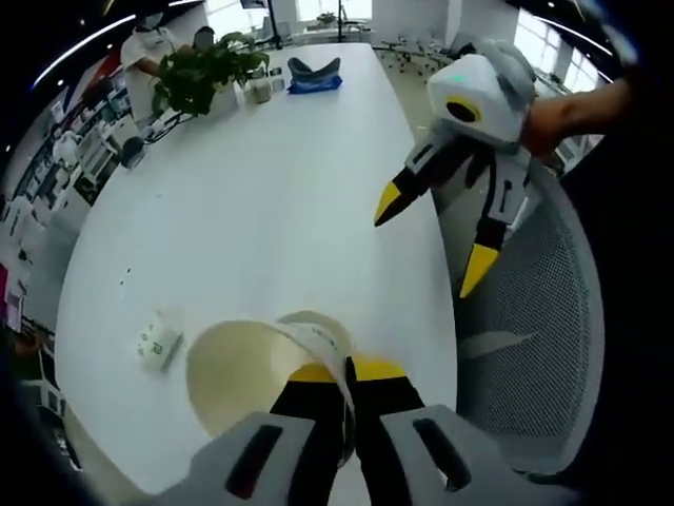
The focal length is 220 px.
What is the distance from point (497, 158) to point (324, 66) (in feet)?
2.129

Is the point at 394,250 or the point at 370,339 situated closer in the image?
the point at 370,339

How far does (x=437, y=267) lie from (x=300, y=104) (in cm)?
56.9

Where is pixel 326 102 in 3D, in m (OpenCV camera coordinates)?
(-0.042, -0.429, 0.532)

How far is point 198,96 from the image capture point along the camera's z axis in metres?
0.433

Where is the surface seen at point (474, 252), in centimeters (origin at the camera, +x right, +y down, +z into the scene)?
(10.2, 0.0, 15.0)

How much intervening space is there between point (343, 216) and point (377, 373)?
0.272 meters

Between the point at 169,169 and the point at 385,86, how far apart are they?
72.7 centimetres

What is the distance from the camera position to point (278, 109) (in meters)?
0.535

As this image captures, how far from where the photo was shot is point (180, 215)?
362 mm

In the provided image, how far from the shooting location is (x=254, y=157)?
422 mm

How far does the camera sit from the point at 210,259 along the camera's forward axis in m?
0.310

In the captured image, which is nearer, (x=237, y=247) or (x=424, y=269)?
(x=424, y=269)

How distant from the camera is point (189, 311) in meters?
0.271

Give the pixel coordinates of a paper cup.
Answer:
(248,370)

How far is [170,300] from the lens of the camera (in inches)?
10.96

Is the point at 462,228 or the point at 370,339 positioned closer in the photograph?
the point at 370,339

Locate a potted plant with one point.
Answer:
[195,76]

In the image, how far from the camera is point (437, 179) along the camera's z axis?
0.663 feet
